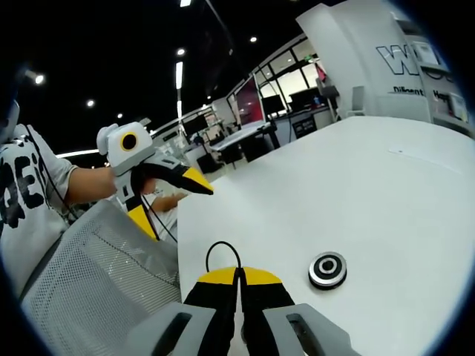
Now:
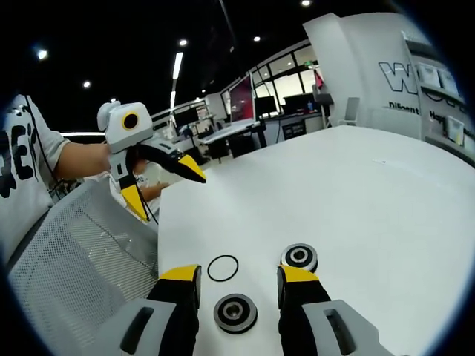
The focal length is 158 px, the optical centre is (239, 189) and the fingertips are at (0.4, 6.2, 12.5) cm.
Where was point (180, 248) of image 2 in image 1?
[201, 262]
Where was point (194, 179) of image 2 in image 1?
[201, 191]
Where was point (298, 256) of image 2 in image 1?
[327, 267]
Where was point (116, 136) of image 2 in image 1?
[118, 158]
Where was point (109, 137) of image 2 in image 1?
[111, 161]
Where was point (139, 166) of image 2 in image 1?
[147, 184]
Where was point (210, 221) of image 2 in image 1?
[229, 232]
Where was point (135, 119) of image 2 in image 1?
[133, 139]
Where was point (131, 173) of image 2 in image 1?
[138, 193]
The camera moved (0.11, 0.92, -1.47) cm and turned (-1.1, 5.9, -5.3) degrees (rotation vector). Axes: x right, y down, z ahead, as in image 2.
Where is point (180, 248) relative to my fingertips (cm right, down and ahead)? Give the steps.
In image 1: (201, 262)
Lens distortion: small
Corrected for the turn = (201, 262) rotated by (1.1, -5.9, 5.3) degrees = (177, 256)
Parallax in y = 256 − 248 = 8 px, too small to triangulate
Depth ≈ 24.0 cm
Right of the camera ≈ -9.8 cm
Down from the camera ≈ 9.9 cm
From the fingertips = (right, down, depth) − fingertips = (-9.8, 9.9, 24.0) − (0.4, 6.2, 12.5) = (-10.2, 3.7, 11.5) cm
If I closed now, would that point be between the fingertips? no
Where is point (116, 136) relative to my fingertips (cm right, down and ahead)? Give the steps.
In image 1: (118, 158)
Lens distortion: too large to triangulate
Depth ≈ 16.3 cm
Right of the camera ≈ -17.2 cm
Down from the camera ≈ -7.5 cm
From the fingertips = (right, down, depth) − fingertips = (-17.2, -7.5, 16.3) − (0.4, 6.2, 12.5) = (-17.6, -13.7, 3.8) cm
If I closed now, would that point be between the fingertips? no
